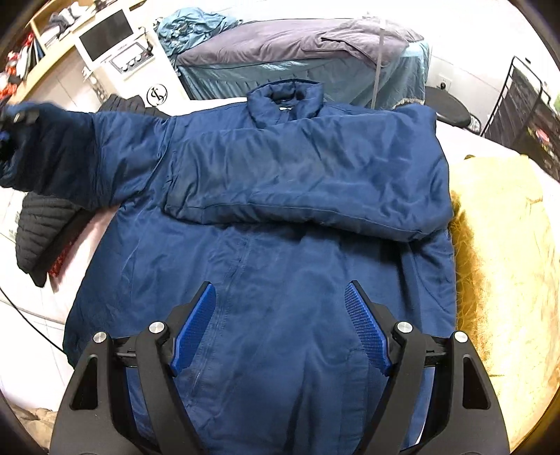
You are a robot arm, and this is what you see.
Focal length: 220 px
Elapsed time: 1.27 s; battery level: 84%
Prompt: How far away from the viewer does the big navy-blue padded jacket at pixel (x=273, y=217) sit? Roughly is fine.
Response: 263 millimetres

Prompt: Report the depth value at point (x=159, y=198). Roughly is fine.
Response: 332 millimetres

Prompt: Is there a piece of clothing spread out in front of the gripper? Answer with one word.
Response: Yes

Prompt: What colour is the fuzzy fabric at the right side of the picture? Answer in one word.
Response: Yellow

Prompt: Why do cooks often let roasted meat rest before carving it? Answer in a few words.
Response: To keep it juicy

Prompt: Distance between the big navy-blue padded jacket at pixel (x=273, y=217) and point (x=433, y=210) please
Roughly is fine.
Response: 185 millimetres

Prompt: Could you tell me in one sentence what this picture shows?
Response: A navy-blue jacket is laid out on a pale surface beneath two black gripper fingers with blue inner pads, with more fabric and other items around it.

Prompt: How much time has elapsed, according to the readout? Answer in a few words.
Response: 1.27 s

